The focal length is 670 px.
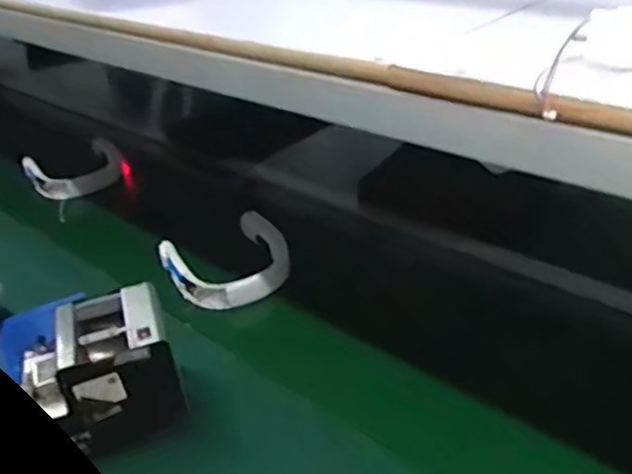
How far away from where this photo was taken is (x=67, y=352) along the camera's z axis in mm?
752

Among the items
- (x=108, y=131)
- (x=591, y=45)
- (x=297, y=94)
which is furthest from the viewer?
(x=108, y=131)

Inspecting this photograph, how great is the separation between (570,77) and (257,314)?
692mm

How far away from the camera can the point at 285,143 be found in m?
1.687

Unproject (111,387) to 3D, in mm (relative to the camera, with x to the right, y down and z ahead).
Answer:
(-235, 173, 768)

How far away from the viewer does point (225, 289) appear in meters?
1.050

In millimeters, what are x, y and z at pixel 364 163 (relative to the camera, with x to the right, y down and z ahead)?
(120, -182, 1650)

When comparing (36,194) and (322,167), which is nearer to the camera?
(36,194)

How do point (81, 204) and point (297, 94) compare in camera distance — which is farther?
point (81, 204)

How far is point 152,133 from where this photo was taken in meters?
1.811

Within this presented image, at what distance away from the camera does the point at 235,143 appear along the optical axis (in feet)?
5.463

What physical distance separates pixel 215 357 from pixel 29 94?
0.991 metres

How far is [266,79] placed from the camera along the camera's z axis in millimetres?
619

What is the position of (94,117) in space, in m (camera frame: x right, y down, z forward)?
(-0.573, -0.311, 1.732)

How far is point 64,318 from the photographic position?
2.747ft

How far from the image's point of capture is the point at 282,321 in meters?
1.081

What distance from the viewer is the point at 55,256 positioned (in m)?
1.130

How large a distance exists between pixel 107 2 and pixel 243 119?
2.391 feet

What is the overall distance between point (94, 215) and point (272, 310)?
0.511 m

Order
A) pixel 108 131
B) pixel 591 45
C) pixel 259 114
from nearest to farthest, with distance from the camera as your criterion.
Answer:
pixel 591 45 < pixel 259 114 < pixel 108 131

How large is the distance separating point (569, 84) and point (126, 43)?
19.84 inches

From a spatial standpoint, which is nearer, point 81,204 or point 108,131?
point 81,204

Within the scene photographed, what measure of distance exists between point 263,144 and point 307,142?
4.32 inches
